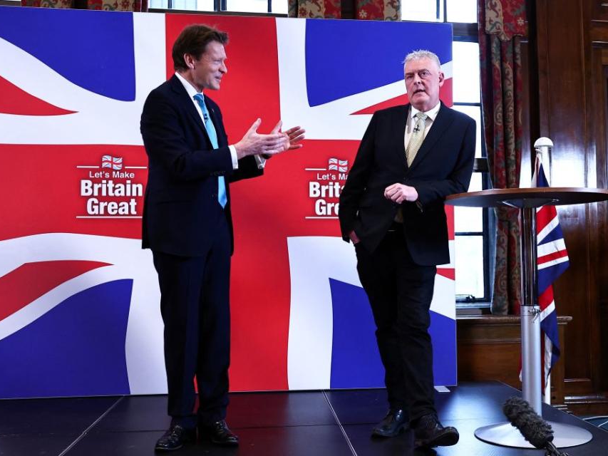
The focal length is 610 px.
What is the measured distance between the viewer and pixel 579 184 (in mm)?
4087

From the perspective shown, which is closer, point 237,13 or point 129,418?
point 129,418

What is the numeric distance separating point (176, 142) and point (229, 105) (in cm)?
129

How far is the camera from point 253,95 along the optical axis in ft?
11.1

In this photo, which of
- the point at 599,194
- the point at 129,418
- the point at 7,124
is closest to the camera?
the point at 599,194

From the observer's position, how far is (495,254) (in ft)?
12.7

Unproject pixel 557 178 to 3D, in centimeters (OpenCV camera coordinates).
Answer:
(167, -33, 404)

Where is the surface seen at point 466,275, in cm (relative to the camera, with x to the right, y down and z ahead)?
(112, 33, 419)

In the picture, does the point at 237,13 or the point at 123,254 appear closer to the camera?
the point at 123,254

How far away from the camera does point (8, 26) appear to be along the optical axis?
3.21 meters

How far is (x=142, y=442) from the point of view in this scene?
2.30 m

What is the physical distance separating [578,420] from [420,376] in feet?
2.99

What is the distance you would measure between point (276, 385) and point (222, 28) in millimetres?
1996

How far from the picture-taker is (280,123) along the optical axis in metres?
2.34

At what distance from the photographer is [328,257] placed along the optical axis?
3.37m

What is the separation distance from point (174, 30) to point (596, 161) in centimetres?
288

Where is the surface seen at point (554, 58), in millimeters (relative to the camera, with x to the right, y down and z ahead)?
(1662, -1130, 4067)

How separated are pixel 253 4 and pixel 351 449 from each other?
3.01 m

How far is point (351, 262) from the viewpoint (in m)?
3.39

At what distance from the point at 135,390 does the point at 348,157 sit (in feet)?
5.65

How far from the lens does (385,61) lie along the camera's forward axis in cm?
351

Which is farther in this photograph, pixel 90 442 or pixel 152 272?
pixel 152 272

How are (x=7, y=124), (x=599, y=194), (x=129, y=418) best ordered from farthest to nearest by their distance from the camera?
1. (x=7, y=124)
2. (x=129, y=418)
3. (x=599, y=194)
